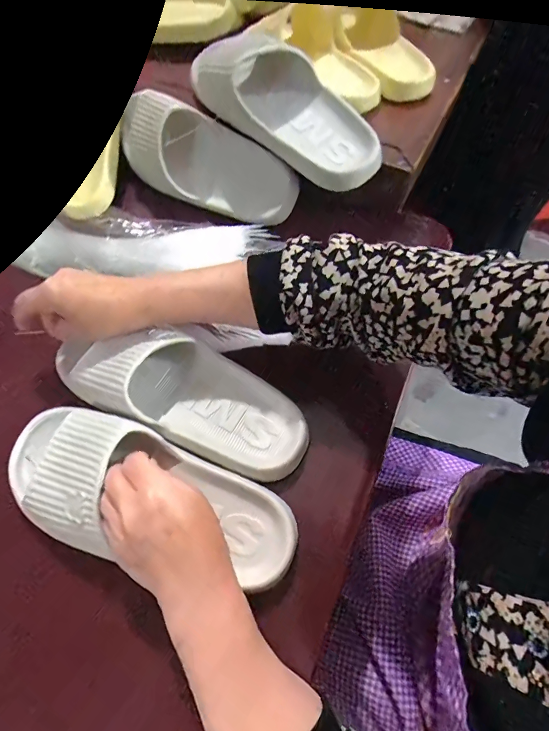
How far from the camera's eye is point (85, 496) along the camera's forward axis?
11.87 inches

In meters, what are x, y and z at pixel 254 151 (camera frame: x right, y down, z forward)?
(-0.024, -0.264, 0.476)

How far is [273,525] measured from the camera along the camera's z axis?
0.33 meters

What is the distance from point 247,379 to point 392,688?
0.41 m

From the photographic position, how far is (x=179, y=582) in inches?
10.66

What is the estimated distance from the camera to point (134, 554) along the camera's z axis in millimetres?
276

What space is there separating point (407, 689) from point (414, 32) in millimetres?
841

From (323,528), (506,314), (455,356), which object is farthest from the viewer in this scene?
(323,528)

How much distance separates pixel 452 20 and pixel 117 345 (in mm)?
724

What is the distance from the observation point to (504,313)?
23.7 centimetres

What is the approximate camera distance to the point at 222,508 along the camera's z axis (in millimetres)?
344

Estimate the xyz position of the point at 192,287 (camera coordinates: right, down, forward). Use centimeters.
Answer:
(-7.4, -7.0, 35.1)

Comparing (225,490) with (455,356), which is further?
(225,490)

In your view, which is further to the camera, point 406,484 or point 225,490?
point 406,484

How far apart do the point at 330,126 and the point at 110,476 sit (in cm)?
45.9

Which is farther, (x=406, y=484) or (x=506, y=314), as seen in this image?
(x=406, y=484)

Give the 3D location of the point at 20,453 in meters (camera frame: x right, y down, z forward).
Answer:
(-0.243, 0.084, 0.370)

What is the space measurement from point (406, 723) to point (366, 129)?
68.0cm

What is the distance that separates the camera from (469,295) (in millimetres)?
257

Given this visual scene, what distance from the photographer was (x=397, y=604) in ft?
1.63

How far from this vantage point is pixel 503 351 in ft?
0.79

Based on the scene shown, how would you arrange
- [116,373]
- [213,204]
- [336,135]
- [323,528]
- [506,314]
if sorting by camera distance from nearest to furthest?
[506,314] < [116,373] < [336,135] < [213,204] < [323,528]

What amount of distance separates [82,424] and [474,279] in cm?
33.4
